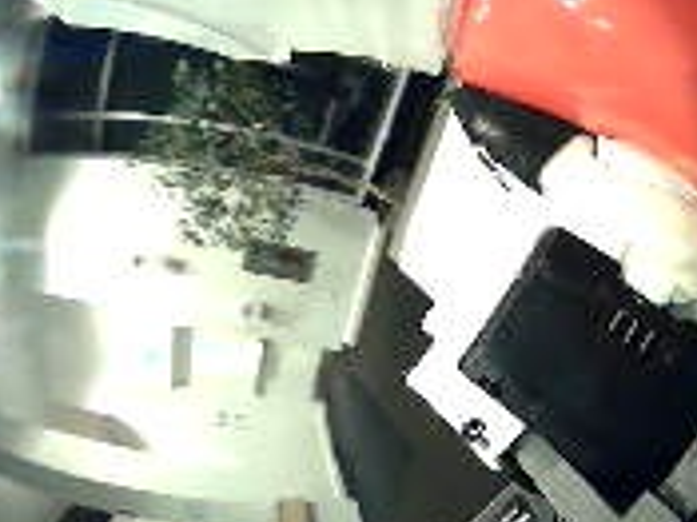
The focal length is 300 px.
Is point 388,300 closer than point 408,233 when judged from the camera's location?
No

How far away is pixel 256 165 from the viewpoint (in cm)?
200.7

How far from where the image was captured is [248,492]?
237.3cm

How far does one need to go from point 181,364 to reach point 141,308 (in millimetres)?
850

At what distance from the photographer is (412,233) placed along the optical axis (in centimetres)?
114.3

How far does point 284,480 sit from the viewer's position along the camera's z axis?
264.2 centimetres

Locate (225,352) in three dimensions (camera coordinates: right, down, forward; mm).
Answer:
(-1474, 1030, 3342)

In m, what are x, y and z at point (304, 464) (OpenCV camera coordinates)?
(-0.520, 2.267, 2.925)

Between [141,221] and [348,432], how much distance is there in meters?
3.114

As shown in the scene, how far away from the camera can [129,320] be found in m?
2.966

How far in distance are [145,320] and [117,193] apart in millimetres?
1418

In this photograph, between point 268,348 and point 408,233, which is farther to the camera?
point 268,348

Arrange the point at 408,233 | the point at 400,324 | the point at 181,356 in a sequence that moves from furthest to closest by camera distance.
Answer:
the point at 181,356
the point at 400,324
the point at 408,233

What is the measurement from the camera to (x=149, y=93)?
2.674 meters

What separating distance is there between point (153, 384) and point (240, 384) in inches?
43.84

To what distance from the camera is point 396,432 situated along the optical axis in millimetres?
2101

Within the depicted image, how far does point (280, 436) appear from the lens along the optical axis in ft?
11.659

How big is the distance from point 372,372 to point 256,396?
169.4 cm

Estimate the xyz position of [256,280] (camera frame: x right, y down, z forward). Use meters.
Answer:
(-0.957, 0.184, 3.138)

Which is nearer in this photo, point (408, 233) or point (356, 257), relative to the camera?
point (408, 233)

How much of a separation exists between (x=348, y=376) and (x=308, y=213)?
1.862m

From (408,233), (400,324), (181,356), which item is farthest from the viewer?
(181,356)

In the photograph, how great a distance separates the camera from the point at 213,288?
10.014 ft
